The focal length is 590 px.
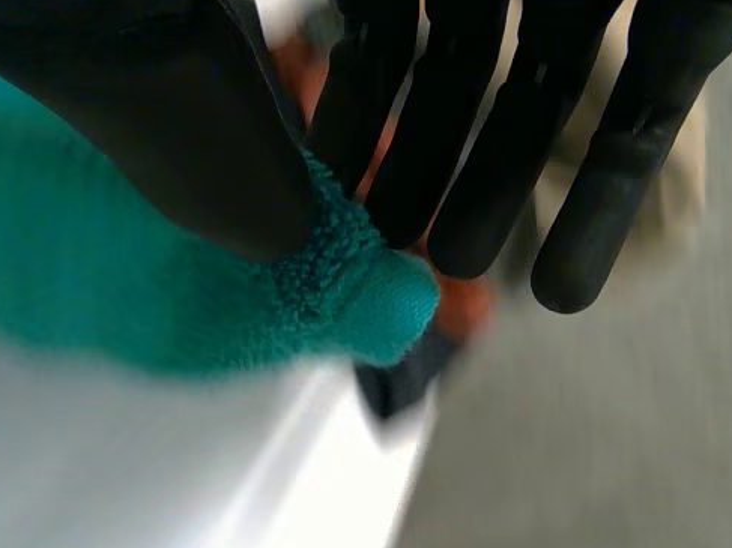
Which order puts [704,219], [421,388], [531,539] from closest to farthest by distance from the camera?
[421,388] → [704,219] → [531,539]

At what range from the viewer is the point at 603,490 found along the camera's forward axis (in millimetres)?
896

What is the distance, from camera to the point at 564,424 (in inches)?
33.95

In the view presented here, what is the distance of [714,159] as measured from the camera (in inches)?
25.03

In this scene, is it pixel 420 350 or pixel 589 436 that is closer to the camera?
pixel 420 350

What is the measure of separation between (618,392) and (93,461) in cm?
76.3

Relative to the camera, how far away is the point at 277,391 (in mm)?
269

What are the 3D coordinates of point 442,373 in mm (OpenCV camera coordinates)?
(42, 54, 322)

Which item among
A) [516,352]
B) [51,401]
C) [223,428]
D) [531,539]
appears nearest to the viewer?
[51,401]

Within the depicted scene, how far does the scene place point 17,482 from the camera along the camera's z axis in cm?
17.5

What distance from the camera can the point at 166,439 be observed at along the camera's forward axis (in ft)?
0.713

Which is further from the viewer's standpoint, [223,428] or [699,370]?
[699,370]

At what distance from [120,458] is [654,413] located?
2.577 feet

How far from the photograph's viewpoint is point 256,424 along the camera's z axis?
251 millimetres

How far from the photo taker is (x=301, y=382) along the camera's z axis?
28.3cm

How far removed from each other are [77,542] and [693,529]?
0.965 metres

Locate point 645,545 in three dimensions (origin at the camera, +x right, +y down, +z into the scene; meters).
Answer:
(0.453, 0.441, 0.923)

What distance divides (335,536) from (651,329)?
628 millimetres

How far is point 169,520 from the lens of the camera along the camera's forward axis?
0.203 m

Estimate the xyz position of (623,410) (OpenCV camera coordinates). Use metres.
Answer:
(0.364, 0.194, 0.818)

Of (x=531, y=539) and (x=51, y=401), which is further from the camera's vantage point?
(x=531, y=539)

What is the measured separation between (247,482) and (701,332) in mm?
685

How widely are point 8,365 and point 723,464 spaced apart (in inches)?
35.72
